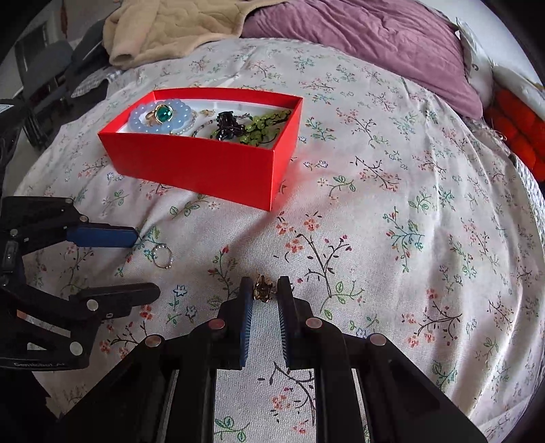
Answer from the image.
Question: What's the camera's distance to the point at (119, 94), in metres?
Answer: The depth is 0.358 metres.

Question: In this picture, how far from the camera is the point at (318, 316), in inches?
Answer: Its depth is about 4.6 inches.

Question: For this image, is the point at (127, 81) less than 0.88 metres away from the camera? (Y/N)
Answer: Y

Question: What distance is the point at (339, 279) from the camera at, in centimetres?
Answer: The point at (339, 279) sits about 13.1 centimetres away.

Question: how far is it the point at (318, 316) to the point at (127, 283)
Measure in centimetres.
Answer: The distance is about 13.4 centimetres.

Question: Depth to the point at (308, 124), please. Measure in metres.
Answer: 0.230 metres, roughly.

